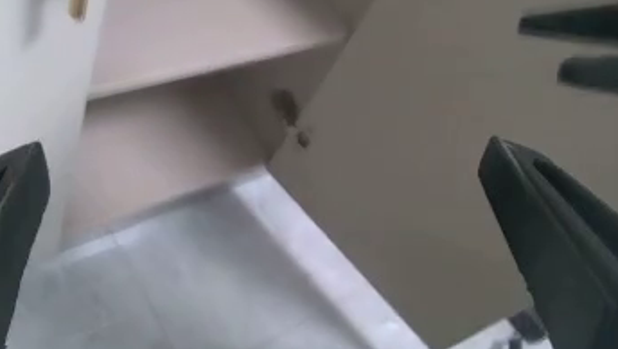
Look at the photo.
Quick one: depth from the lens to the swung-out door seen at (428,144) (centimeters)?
79.3 cm
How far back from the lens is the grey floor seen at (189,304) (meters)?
0.917 m
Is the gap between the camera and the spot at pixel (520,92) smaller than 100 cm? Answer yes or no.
yes
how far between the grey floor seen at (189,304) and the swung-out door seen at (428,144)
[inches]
17.5 in
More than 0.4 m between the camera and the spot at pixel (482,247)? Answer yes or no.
yes
